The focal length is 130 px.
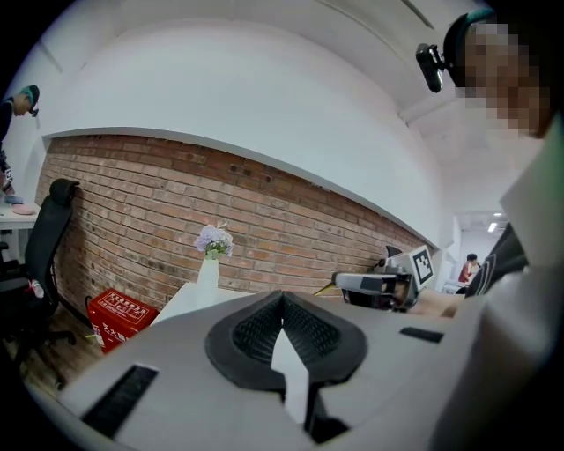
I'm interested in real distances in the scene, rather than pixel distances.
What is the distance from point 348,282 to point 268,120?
0.743 metres

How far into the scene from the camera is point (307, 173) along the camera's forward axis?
0.647m

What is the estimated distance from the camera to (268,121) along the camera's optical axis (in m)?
0.562

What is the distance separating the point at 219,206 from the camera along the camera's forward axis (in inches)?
25.02

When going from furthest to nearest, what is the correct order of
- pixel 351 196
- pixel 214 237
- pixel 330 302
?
pixel 351 196, pixel 214 237, pixel 330 302

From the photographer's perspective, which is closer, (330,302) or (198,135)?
(330,302)

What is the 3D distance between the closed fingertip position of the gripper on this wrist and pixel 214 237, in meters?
0.329

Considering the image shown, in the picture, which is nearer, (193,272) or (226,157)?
(193,272)

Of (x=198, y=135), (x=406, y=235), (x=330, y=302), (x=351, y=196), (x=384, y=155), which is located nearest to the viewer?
(x=330, y=302)

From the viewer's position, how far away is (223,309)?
6.8cm

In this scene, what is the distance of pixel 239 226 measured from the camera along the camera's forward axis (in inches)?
26.23

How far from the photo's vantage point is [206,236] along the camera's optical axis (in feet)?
1.155

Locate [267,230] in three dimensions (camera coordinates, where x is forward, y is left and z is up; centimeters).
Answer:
(71.3, 8.2, -2.6)

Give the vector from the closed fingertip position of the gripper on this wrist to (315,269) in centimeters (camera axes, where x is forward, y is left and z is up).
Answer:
(70.0, -20.4, -22.4)

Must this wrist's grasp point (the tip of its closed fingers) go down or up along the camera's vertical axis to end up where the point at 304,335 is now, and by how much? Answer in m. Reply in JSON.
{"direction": "down", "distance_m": 0.019}

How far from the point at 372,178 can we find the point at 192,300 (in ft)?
4.049

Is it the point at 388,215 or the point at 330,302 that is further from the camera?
the point at 388,215

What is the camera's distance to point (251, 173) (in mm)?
683

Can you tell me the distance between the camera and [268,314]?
0.263 feet

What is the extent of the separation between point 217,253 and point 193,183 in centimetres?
42.3

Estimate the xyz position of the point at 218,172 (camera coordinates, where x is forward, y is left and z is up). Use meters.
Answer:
(0.630, 0.332, 0.280)

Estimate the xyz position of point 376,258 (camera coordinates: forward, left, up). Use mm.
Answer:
(1013, -827, -290)

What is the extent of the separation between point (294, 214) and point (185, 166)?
65.7 cm

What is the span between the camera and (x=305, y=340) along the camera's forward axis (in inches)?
2.80

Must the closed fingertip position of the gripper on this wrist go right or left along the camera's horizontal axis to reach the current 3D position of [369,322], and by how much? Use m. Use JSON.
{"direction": "right", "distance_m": 0.036}

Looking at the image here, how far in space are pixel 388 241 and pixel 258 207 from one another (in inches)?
48.02

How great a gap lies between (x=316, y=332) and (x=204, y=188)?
2.402 feet
